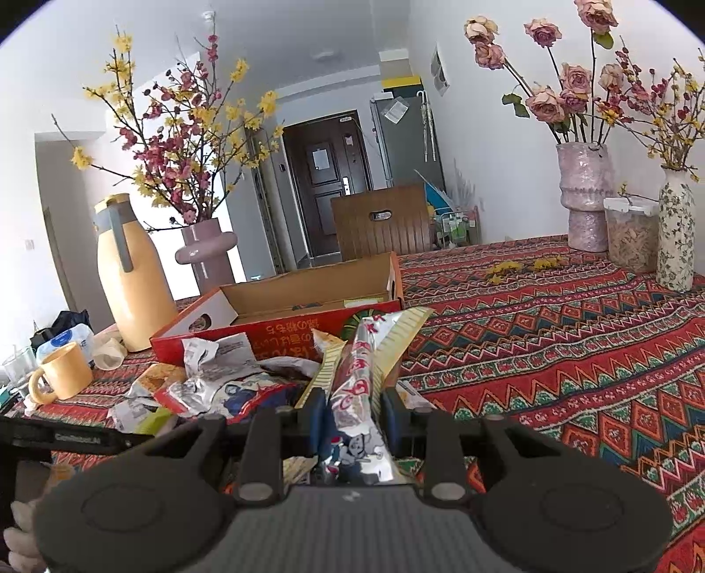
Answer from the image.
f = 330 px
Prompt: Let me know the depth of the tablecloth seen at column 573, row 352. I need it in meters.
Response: Its depth is about 0.280 m.

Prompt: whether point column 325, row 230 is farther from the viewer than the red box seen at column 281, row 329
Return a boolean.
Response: true

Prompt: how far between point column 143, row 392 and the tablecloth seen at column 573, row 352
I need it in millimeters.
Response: Just about 472 mm.

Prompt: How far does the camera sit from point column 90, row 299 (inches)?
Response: Roughly 123.4 in.

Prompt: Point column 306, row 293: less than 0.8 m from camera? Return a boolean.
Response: true

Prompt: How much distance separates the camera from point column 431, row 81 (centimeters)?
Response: Roughly 218.2 cm.

